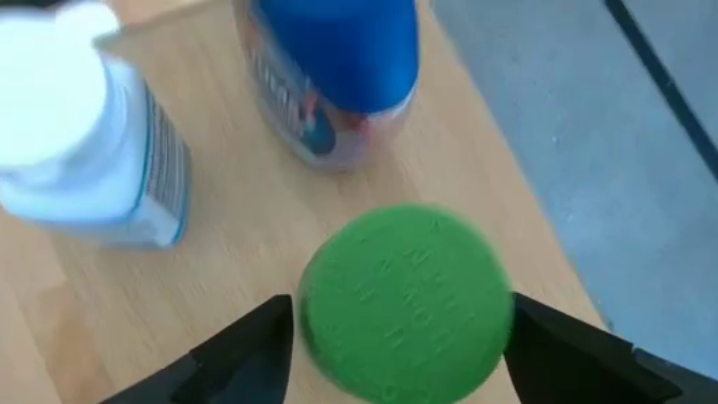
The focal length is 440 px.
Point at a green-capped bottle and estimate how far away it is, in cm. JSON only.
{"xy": [403, 326], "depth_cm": 8.7}
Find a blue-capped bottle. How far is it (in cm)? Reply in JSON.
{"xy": [326, 75], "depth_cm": 12.1}
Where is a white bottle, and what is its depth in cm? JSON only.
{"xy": [75, 122], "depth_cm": 10.0}
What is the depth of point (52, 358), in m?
0.27
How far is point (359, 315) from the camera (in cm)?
8.7
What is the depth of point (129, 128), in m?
0.12
